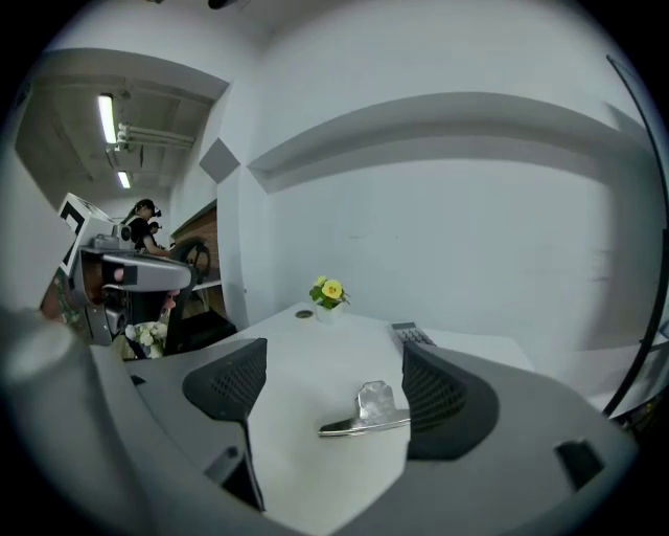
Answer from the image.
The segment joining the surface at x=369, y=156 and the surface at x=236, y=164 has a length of seven hundred thirty-six millimetres.
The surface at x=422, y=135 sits four hundred thirty-nine millimetres from the camera.
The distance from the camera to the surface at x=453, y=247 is four hundred sixty-one millimetres.
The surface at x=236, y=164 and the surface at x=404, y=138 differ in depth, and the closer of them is the surface at x=404, y=138.
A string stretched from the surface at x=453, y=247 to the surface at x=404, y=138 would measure four hundred forty millimetres.
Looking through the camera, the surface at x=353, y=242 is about six hundred fifty-three millimetres away.
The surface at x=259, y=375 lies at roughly seventy-seven millimetres from the camera.
